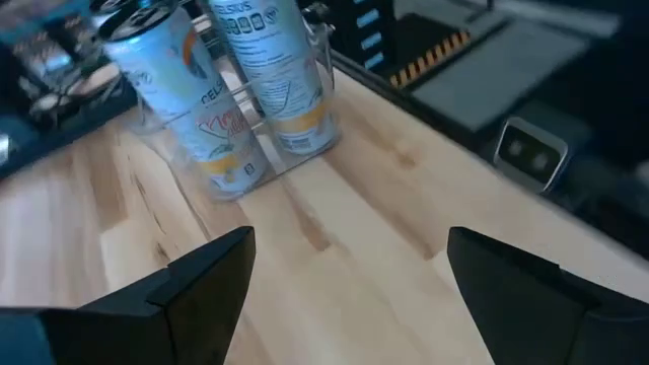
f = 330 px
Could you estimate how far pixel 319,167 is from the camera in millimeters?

~309 millimeters

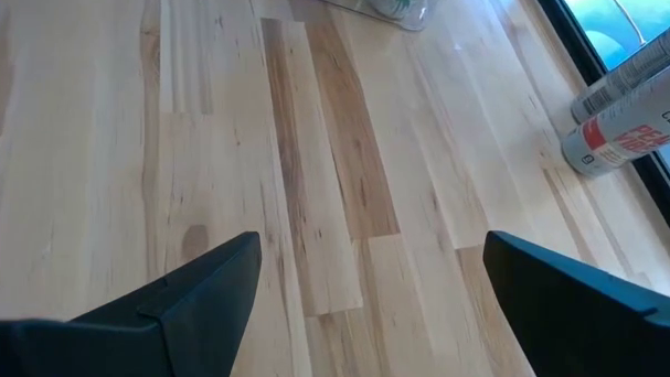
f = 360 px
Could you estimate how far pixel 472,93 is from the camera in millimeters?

~382 millimeters

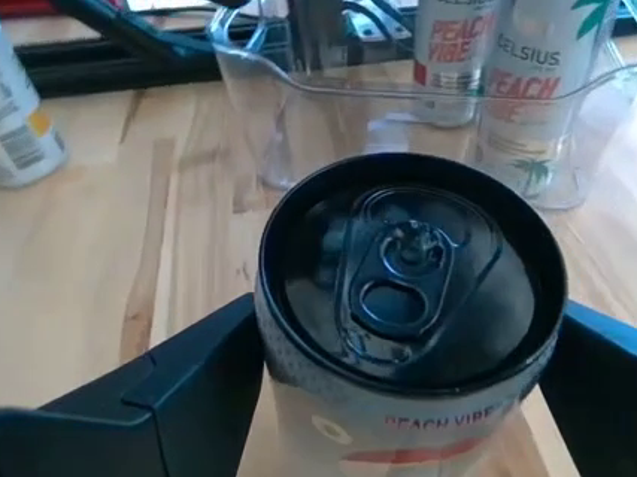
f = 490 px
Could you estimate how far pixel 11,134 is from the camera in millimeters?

~327 millimeters

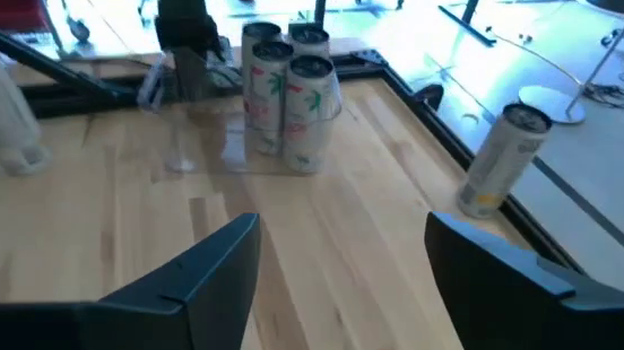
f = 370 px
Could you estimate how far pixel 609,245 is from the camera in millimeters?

~1570 millimeters

